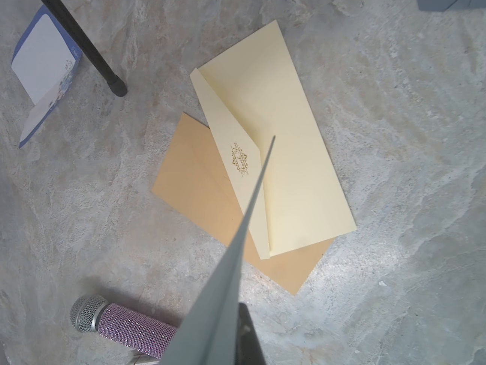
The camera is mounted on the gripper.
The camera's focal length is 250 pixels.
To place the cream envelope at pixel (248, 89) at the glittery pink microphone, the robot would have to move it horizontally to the left in the image.
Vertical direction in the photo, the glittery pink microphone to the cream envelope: up.
